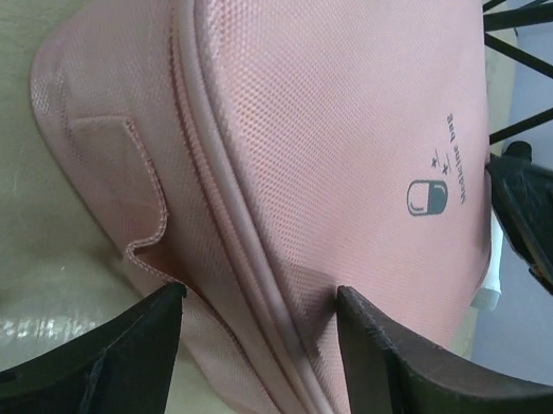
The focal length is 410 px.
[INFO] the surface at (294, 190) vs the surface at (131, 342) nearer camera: The surface at (131, 342)
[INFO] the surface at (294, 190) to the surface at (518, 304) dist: 77.5 cm
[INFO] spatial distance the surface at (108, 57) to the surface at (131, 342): 8.0 cm
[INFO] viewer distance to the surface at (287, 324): 12.4 cm
